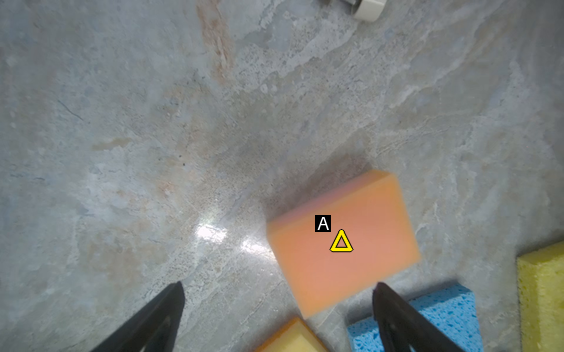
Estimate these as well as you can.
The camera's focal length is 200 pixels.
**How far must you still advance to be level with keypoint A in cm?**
4.7 cm

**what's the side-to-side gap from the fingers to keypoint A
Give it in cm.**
4.8 cm right

